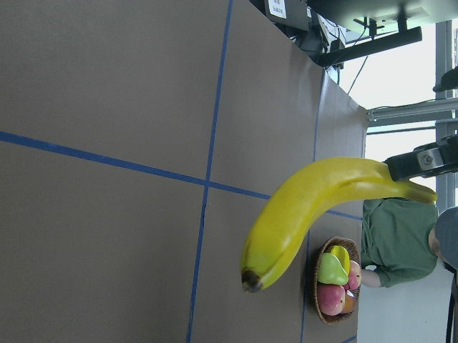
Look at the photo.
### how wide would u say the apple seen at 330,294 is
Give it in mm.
68

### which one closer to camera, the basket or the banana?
banana

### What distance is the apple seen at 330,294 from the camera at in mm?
833

